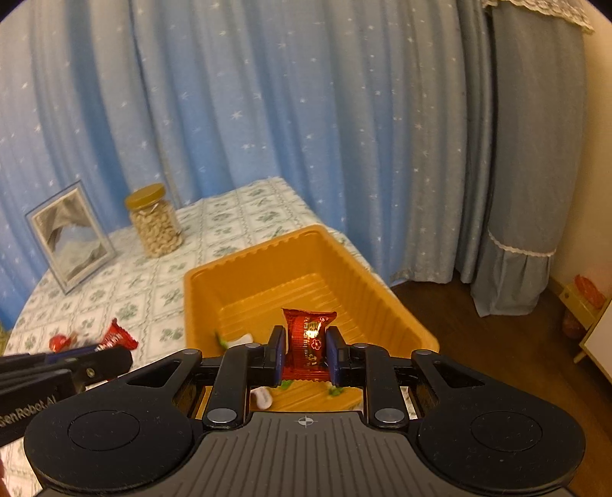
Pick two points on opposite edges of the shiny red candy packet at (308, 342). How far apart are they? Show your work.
Actual size ~ 3.5 cm
Edges: (307, 380), (309, 311)
Size in pixels = sqrt((309 - 307)**2 + (380 - 311)**2) = 69 px
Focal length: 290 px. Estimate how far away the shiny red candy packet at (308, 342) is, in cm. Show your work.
Depth = focal length * actual size / size in pixels = 290 * 3.5 / 69 = 14.7 cm
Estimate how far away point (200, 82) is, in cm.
67.4
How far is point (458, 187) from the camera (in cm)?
105.8
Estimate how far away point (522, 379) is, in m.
0.86
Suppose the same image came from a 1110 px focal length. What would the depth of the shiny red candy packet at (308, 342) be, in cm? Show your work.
Depth = focal length * actual size / size in pixels = 1110 * 3.5 / 69 = 56.3 cm
